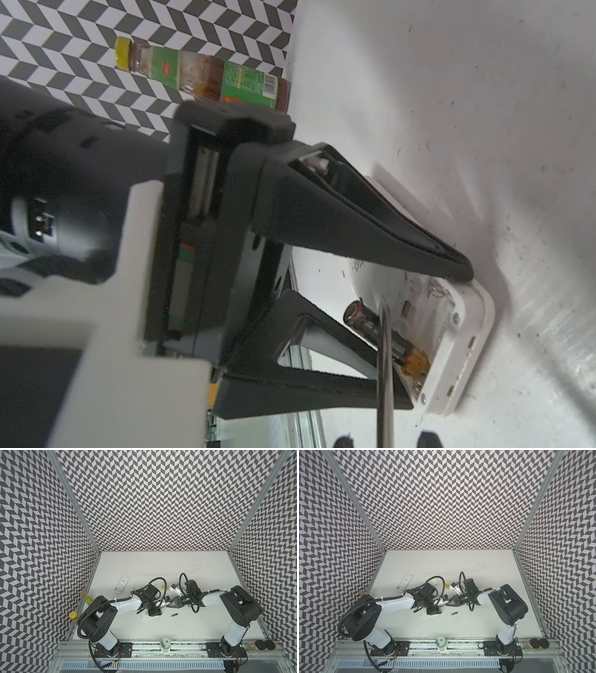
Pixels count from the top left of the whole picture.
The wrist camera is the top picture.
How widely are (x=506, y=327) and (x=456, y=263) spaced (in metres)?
0.03

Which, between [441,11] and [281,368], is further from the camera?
[441,11]

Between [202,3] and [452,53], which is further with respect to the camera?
[202,3]

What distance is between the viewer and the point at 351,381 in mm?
145

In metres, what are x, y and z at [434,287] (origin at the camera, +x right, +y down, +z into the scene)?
(0.059, 0.026, 0.147)

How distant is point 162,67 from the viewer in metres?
0.51

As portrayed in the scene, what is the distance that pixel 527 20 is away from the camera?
125 mm

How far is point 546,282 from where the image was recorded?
0.336 ft

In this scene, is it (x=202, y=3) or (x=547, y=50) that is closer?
(x=547, y=50)

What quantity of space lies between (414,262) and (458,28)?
4.48 inches

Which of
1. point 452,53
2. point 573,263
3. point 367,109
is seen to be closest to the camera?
point 573,263

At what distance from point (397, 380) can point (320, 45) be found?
0.36 metres

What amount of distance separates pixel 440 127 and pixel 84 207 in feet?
0.47

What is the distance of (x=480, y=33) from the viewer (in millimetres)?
151

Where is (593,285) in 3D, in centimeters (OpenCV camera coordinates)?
(8.3, 1.6, 8.8)

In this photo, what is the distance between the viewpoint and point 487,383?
0.396 ft

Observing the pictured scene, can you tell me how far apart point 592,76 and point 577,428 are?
0.10 meters

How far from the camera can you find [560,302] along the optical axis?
97mm

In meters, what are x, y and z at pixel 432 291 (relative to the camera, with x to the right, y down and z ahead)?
(0.059, 0.028, 0.150)

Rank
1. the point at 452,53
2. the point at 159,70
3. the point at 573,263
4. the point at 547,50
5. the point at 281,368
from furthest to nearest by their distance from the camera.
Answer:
the point at 159,70
the point at 452,53
the point at 281,368
the point at 547,50
the point at 573,263

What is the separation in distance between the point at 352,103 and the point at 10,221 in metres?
0.22

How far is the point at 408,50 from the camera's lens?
0.21 metres

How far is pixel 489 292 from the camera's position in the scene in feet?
0.41
